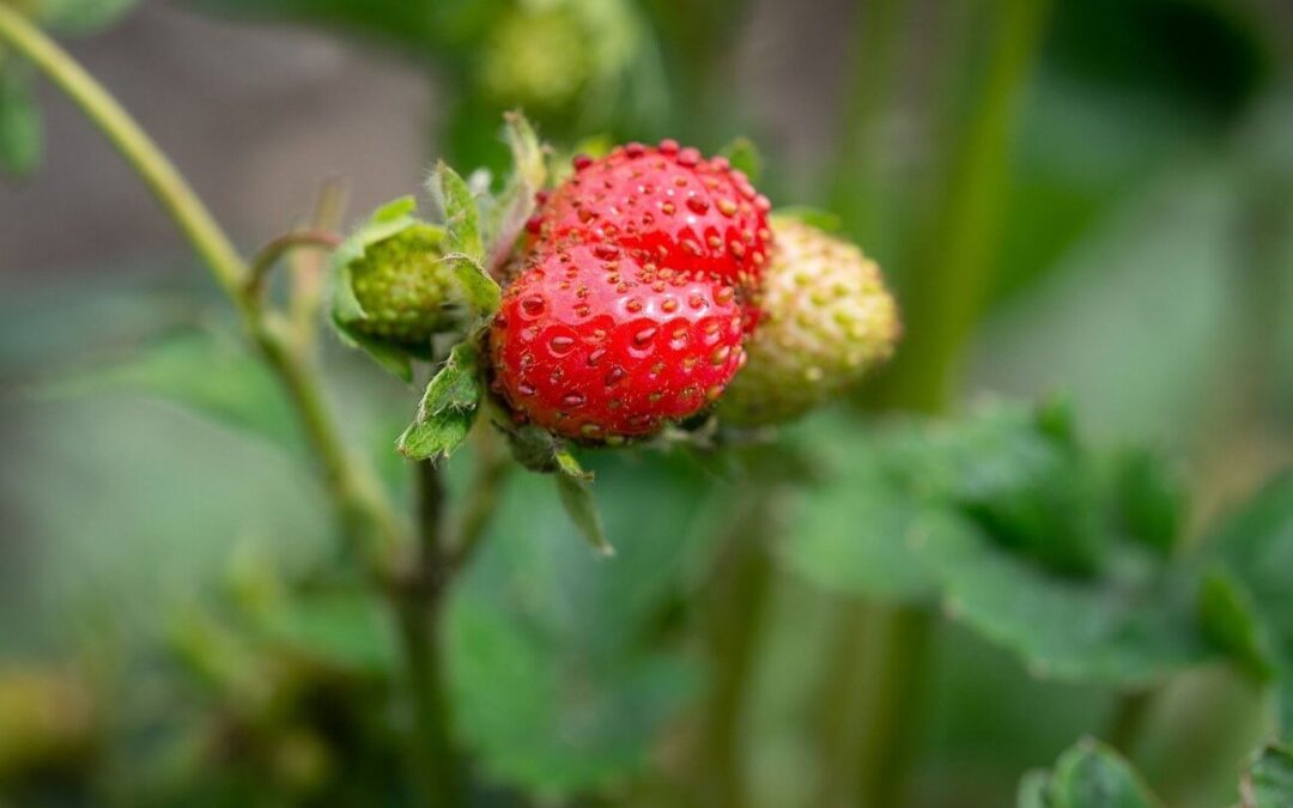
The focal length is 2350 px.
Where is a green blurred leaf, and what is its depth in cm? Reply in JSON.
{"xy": [995, 544], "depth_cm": 20.5}
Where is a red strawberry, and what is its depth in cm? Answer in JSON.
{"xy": [612, 342], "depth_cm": 15.1}
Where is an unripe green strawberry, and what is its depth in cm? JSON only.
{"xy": [812, 326], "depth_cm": 16.5}
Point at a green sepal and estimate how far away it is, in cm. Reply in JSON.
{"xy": [515, 189], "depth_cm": 16.2}
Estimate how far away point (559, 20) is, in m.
0.243
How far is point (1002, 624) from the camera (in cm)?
19.1
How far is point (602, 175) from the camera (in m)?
0.160
